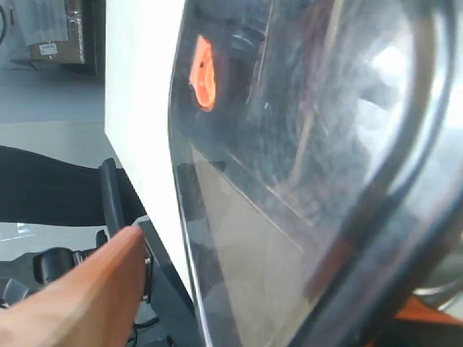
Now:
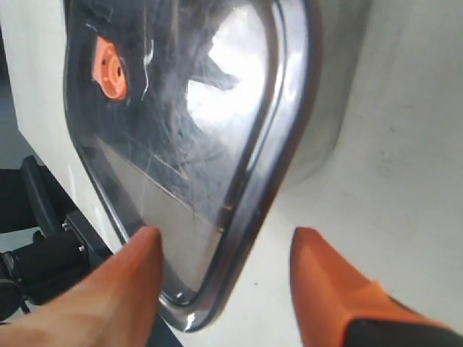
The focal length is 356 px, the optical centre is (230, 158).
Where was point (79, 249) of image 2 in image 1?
[145, 261]
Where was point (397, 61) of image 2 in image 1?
out of view
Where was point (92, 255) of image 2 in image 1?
[157, 271]
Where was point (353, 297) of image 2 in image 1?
on the gripper
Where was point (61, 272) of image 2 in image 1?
hidden
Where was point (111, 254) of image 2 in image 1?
[175, 273]
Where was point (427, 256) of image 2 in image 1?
out of view
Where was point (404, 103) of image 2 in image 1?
out of view
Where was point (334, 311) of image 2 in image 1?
on the gripper
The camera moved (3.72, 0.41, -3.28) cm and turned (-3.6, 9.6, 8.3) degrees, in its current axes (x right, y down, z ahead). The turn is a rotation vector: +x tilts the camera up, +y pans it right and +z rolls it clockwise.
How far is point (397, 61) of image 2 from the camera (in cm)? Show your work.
Match in image 1: out of view, so can't triangulate
Depth: about 14.9 cm
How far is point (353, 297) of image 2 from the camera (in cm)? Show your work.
Match in image 1: it moves with the camera, so can't triangulate
Depth: about 7.7 cm
